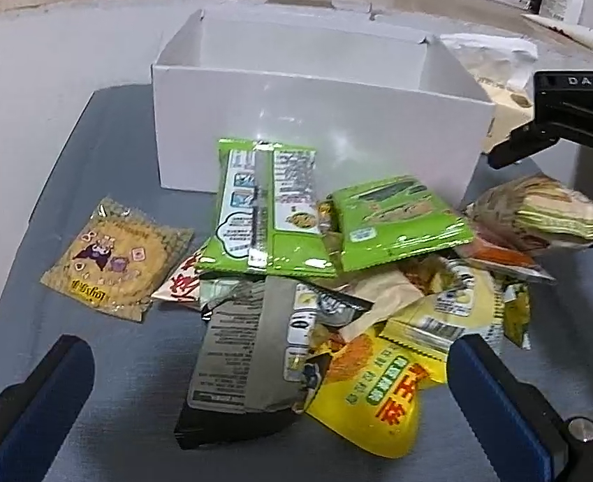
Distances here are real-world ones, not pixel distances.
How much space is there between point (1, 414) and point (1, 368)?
0.697ft

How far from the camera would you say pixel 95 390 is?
23.2cm

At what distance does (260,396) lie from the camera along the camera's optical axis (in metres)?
0.199

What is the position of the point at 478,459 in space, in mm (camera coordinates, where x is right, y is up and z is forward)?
(115, -138, 227)

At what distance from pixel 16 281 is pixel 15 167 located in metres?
0.414

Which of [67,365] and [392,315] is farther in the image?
[392,315]

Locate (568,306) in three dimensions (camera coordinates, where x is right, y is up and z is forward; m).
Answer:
(0.245, -0.062, 0.328)

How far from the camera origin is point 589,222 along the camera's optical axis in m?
0.226

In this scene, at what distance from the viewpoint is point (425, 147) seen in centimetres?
34.9

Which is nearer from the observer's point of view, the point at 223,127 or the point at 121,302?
the point at 121,302

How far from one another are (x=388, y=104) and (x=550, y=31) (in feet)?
2.052

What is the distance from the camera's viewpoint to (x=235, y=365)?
215 mm

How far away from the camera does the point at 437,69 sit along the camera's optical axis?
0.448 metres

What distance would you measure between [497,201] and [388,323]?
0.105m

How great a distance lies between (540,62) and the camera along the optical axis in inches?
23.35

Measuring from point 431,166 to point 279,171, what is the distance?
14.5cm

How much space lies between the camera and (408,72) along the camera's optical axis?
0.496 meters

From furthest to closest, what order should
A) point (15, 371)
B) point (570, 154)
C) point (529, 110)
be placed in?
point (570, 154) → point (529, 110) → point (15, 371)

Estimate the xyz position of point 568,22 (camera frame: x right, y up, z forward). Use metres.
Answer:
(0.577, 0.441, 0.680)

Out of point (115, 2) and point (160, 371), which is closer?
point (160, 371)

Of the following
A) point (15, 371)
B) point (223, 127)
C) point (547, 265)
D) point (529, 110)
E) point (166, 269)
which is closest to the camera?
point (15, 371)

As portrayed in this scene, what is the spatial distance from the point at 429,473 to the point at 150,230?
0.257 meters

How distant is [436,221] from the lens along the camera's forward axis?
25.3 centimetres
